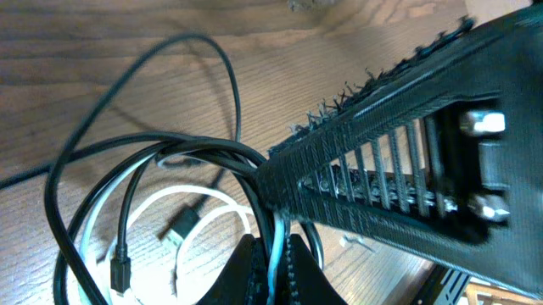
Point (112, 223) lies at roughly 194 mm from the camera.
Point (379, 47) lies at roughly 404 mm from the camera.
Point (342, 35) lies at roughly 356 mm from the camera.
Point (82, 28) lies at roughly 194 mm from the camera.
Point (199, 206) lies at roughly 232 mm from the camera.
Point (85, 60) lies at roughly 193 mm from the camera.
